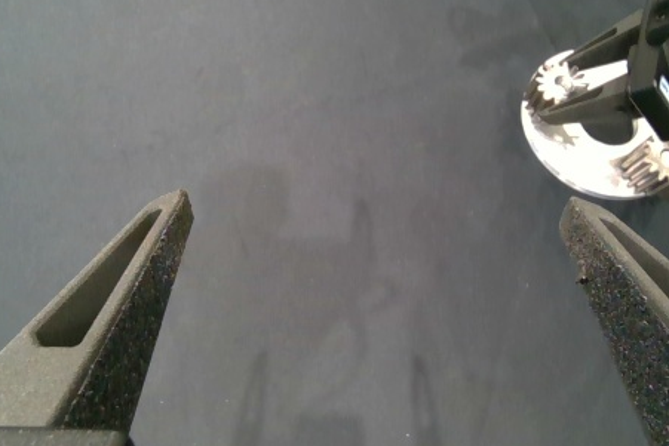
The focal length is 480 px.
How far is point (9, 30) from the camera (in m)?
0.390
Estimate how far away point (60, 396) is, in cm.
6.8
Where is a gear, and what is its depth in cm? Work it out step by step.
Pixel: (657, 166)
Edge pixels: (649, 139), (665, 185)
Span in pixels = √((665 - 649)² + (185 - 139)²) = 49 px
Actual span ≈ 3.5 cm
Distance = focal length · actual span / span in pixels = 480 · 3.5 / 49 = 34.3 cm
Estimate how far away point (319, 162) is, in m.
0.362
